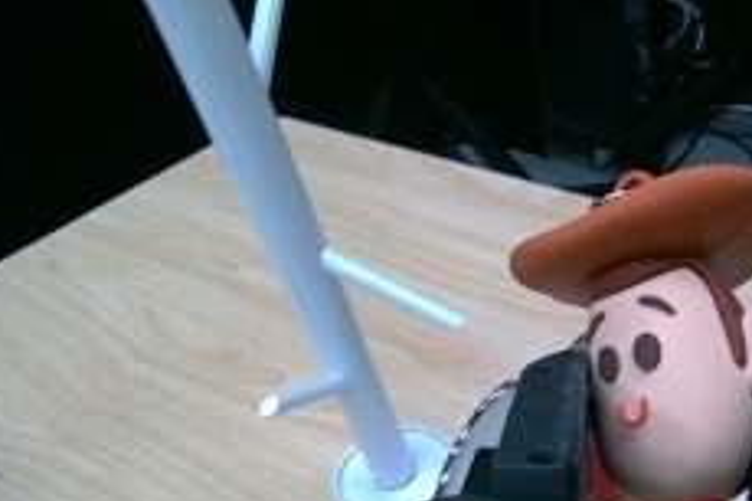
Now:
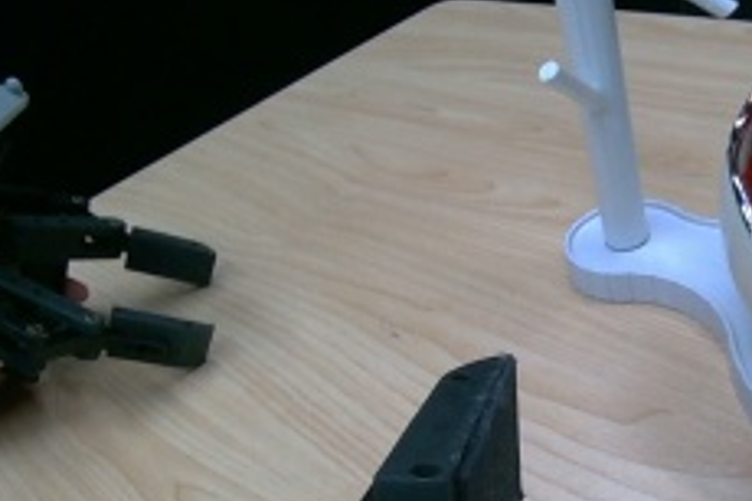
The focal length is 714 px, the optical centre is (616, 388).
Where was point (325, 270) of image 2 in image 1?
[94, 477]
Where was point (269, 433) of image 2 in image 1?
out of view
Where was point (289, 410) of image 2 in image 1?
out of view
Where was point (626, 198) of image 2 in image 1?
[386, 450]
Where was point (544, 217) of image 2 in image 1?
[327, 424]
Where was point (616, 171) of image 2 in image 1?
[372, 433]
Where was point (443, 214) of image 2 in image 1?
[227, 411]
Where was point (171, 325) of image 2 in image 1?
out of view
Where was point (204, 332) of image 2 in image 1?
out of view
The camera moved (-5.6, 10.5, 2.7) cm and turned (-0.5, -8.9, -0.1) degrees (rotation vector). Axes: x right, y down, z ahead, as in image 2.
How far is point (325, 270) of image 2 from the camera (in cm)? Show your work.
In image 1: (94, 477)
Lens distortion: small
With the camera's turn undone = (94, 477) rotated by (0.5, 8.9, 0.1) degrees = (248, 462)
Disparity in y = 462 - 270 = 192 px
Pixels from centre = 462 - 388 = 74 px
Depth = (focal length × move down - pixels from centre × move ahead) / disparity = (714 × 10.5 - 74 × 2.7) / 192 = (7497 - 199.8) / 192 = 7297.2 / 192 = 38.0 cm
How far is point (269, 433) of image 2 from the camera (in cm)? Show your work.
In image 1: out of view, so can't triangulate
Depth ≈ 29.6 cm
